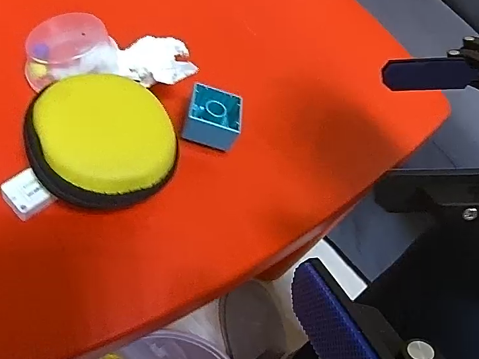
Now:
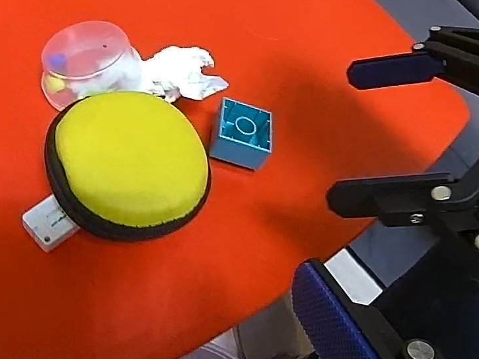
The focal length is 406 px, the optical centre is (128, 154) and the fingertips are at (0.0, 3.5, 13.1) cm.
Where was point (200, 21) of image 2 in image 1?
[182, 18]
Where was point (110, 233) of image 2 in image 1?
[82, 200]
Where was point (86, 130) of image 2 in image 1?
[62, 107]
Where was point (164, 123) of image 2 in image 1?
[134, 101]
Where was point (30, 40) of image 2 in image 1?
[18, 33]
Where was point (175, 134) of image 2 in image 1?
[144, 112]
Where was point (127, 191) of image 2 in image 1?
[98, 162]
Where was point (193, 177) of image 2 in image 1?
[161, 150]
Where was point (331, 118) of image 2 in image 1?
[304, 106]
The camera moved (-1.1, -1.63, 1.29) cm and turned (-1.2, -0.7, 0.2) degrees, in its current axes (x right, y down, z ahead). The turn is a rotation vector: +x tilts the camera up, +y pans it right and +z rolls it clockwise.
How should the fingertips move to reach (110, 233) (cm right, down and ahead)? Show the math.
Match in image 1: (82, 200)
Lens distortion: small
Corrected for the turn = (82, 200) rotated by (1.2, 0.7, -0.2) degrees = (87, 192)
Parallax in y = 192 - 233 = -41 px
Pixels from centre = 192 - 154 = 38 px
Depth = (focal length * move down - pixels from centre * move ahead) / parallax = (406 * (-1.63) - 38 * 1.29) / (-41) = (-661.78 - 49.02) / (-41) = -710.8 / (-41) = 17.3 cm
Right of the camera = (x - centre x) * depth / focal length = (110 - 128) * 17.3 / 406 = -0.8 cm
Down from the camera = (y - centre y) * depth / focal length = (233 - 154) * 17.3 / 406 = 3.4 cm
From the fingertips = (right, down, depth) - fingertips = (-0.8, 3.4, 17.3) - (0.0, 3.5, 13.1) = (-0.8, -0.1, 4.2) cm
Between the fingers? no
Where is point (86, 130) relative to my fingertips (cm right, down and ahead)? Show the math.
Match in image 1: (62, 107)
Lens distortion: small
Corrected for the turn = (62, 107) rotated by (1.2, 0.7, -0.2) degrees = (67, 99)
Parallax in y = 99 - 130 = -31 px
Pixels from centre = 99 - 154 = -55 px
Depth = (focal length * move down - pixels from centre * move ahead) / parallax = (406 * (-1.63) - (-55) * 1.29) / (-31) = (-661.78 - (-70.95)) / (-31) = -590.83 / (-31) = 19.1 cm
Right of the camera = (x - centre x) * depth / focal length = (86 - 128) * 19.1 / 406 = -2.0 cm
Down from the camera = (y - centre y) * depth / focal length = (130 - 154) * 19.1 / 406 = -1.1 cm
From the fingertips = (right, down, depth) - fingertips = (-2.0, -1.1, 19.1) - (0.0, 3.5, 13.1) = (-2.0, -4.6, 6.0) cm
Between the fingers? no
